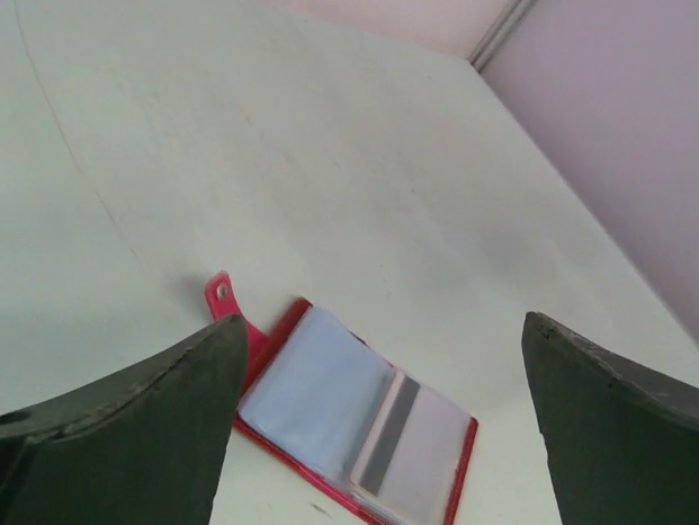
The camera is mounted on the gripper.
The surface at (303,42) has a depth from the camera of 566 millimetres.
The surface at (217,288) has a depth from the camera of 304 millimetres.
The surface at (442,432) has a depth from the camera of 328 millimetres.
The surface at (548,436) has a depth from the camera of 123 millimetres.
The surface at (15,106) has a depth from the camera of 324 millimetres.
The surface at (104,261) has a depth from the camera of 288 millimetres.
